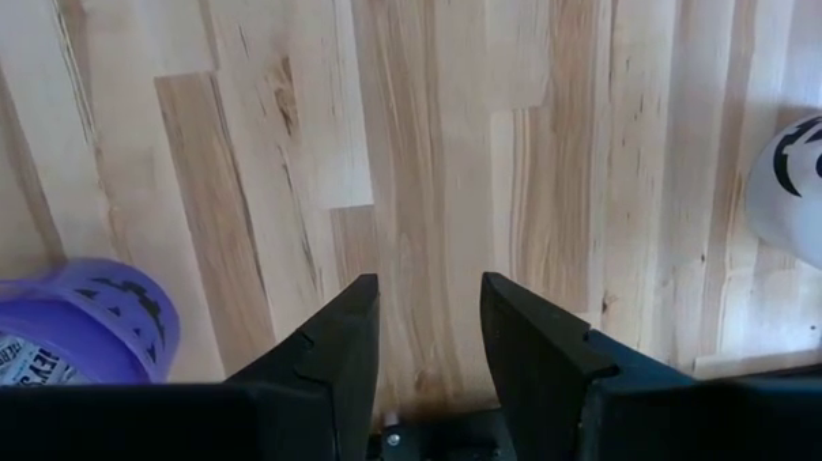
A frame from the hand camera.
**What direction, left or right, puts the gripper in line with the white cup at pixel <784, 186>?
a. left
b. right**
b

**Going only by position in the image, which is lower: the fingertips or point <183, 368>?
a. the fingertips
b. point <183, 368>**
b

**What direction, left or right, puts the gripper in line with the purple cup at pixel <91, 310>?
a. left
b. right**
a

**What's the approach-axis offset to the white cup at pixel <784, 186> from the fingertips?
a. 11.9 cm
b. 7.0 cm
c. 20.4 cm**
c

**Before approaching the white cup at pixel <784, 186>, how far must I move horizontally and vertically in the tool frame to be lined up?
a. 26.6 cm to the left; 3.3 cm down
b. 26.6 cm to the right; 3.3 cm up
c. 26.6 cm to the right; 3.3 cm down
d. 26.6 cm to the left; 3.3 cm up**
c

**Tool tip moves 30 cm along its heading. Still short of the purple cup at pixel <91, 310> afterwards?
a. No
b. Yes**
a

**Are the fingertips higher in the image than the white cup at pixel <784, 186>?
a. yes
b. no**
b

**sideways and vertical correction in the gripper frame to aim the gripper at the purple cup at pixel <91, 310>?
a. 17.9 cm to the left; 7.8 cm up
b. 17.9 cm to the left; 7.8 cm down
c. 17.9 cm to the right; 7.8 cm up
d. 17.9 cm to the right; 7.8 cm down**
b

